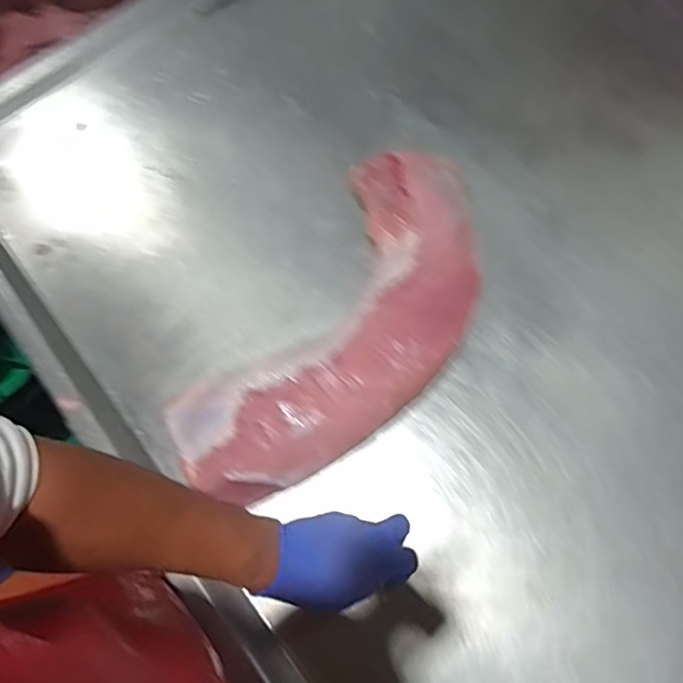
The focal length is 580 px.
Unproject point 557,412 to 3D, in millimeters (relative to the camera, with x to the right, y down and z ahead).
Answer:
(235, 78, 629)

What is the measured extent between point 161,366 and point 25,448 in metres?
0.335

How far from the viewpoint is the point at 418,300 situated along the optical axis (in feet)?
2.023

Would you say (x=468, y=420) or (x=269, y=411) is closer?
(x=269, y=411)

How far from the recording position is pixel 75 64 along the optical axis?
2.623ft

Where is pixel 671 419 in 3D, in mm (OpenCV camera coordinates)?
(350, 82, 611)

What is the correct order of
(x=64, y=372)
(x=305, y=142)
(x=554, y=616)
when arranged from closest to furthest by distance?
1. (x=554, y=616)
2. (x=64, y=372)
3. (x=305, y=142)

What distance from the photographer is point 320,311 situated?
26.67 inches

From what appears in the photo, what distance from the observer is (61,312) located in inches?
26.99

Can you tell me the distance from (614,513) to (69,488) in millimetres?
513

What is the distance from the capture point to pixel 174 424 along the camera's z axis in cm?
61.4

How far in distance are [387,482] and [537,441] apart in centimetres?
16.7

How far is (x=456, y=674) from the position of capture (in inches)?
21.39

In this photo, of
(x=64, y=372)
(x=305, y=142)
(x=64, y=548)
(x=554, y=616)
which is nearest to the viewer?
(x=64, y=548)

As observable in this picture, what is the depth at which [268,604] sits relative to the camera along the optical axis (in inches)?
22.00

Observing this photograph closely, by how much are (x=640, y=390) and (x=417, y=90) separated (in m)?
0.484

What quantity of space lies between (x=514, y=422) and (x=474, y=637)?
0.713ft

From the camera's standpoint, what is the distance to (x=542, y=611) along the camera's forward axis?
56.1cm

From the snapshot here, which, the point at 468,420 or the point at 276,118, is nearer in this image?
the point at 468,420

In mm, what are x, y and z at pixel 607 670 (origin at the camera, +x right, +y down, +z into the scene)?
(251, 310, 544)

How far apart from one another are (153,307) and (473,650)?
20.08 inches

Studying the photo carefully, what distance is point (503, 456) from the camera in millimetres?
617

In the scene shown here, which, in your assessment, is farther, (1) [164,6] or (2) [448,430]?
(1) [164,6]
